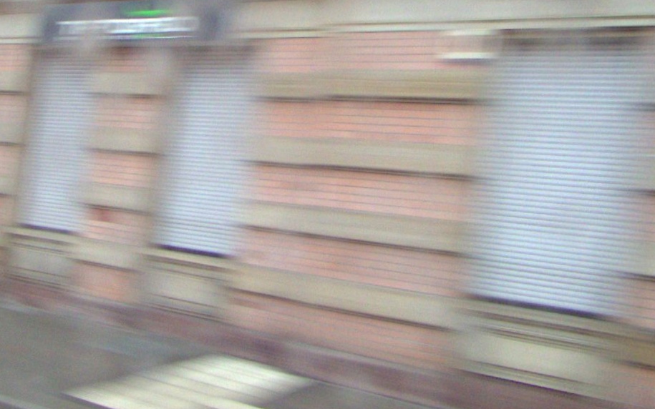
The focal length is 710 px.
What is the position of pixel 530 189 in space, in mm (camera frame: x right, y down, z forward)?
(1827, -132, 6792)

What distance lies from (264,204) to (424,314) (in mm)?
2065

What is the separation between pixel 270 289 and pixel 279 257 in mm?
356

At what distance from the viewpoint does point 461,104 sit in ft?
22.3

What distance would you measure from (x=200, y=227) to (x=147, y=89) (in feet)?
5.63

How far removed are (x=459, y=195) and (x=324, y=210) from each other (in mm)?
1295

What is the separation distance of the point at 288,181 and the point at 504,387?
287 centimetres

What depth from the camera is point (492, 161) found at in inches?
272

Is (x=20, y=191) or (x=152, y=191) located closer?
(x=152, y=191)

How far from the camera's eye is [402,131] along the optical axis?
6983 mm

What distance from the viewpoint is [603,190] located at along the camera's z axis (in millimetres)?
6585

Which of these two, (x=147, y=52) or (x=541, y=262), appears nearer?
(x=541, y=262)

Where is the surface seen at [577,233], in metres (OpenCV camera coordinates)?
(2.19, 0.26, 6.64)

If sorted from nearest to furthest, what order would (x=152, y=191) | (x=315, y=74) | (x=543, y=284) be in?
1. (x=543, y=284)
2. (x=315, y=74)
3. (x=152, y=191)

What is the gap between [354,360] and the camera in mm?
6851

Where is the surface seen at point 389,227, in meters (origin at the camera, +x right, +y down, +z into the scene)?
(0.57, 0.22, 6.87)

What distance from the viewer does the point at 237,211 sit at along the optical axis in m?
8.04

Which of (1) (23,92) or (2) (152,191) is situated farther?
(1) (23,92)

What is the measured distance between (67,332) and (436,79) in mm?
4685

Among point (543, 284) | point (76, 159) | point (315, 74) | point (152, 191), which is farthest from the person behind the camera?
point (76, 159)

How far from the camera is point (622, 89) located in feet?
21.6

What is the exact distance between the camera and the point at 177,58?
841 cm

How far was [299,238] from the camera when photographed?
7.42 m
